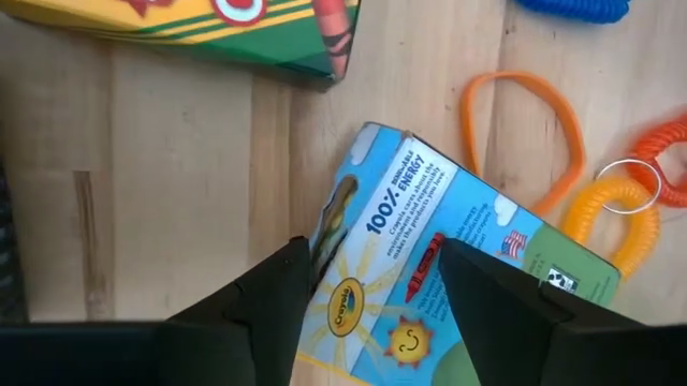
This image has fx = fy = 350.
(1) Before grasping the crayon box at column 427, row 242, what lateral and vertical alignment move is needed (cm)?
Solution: Right: 1.4 cm, up: 0.7 cm.
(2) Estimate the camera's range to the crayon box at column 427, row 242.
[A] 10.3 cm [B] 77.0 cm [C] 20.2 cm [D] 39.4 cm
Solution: A
